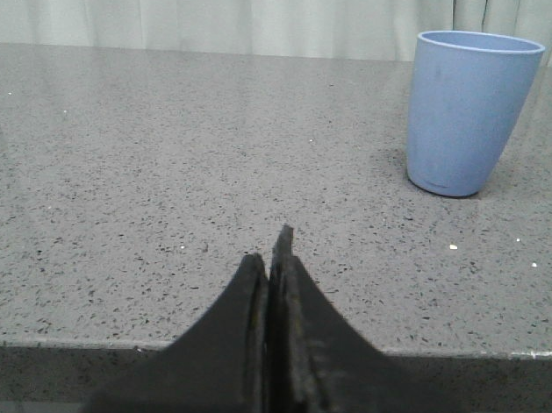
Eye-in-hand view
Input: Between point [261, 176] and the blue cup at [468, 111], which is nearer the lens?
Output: the blue cup at [468, 111]
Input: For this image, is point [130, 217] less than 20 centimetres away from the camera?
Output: nope
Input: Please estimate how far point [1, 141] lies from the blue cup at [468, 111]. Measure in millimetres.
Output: ~370 millimetres
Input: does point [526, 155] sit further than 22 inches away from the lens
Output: nope
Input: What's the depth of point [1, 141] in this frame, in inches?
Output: ~14.5 inches
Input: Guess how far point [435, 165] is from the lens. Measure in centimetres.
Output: ~30.6 centimetres
